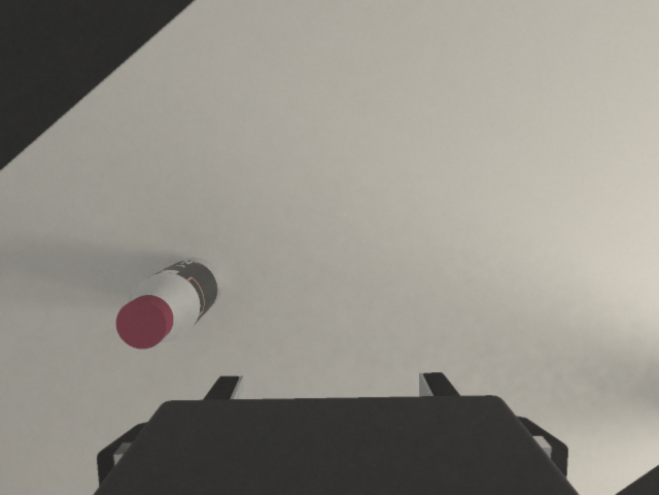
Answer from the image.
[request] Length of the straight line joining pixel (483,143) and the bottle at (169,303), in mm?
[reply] 262 mm
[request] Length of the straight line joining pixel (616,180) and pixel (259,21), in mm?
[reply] 307 mm
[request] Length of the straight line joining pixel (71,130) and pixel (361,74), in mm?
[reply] 232 mm
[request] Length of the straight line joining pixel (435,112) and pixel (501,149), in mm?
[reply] 61 mm
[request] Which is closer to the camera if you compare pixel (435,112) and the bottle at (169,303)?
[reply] the bottle at (169,303)
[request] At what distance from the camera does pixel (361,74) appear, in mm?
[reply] 361 mm
